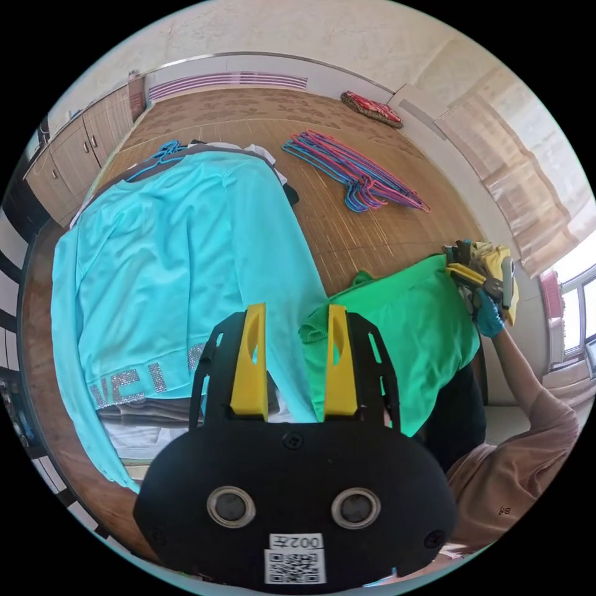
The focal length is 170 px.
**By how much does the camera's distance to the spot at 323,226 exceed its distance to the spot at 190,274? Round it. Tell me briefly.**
Roughly 5 inches.

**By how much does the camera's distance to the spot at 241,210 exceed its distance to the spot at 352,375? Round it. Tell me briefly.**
Roughly 6 inches.

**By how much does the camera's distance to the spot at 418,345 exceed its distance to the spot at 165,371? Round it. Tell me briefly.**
Roughly 5 inches.

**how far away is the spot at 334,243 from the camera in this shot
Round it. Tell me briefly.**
About 14 inches from the camera.

